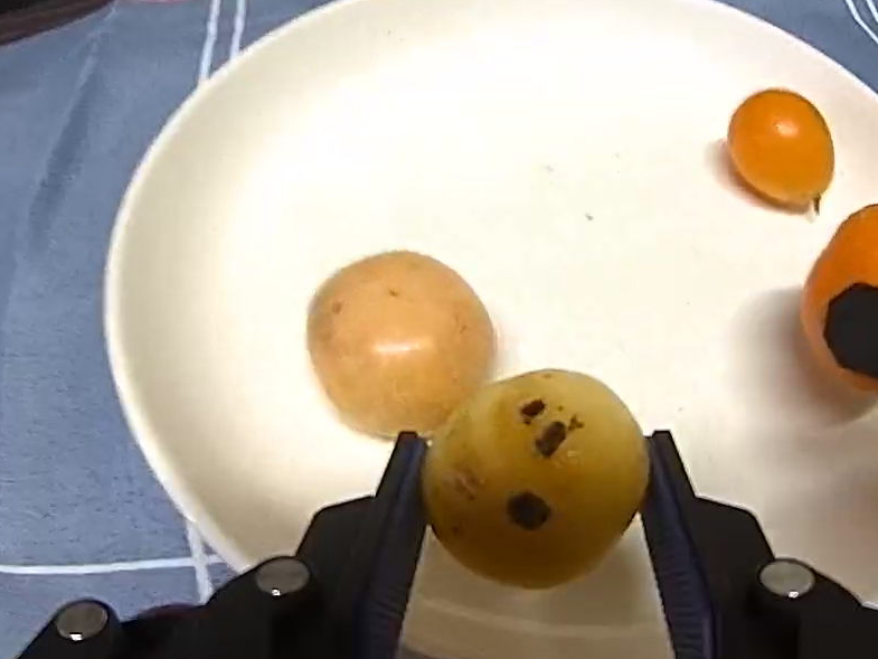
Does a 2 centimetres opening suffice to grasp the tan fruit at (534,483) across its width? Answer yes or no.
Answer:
No
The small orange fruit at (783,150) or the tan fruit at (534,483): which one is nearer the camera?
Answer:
The tan fruit
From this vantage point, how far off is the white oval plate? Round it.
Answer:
Approx. 24 centimetres
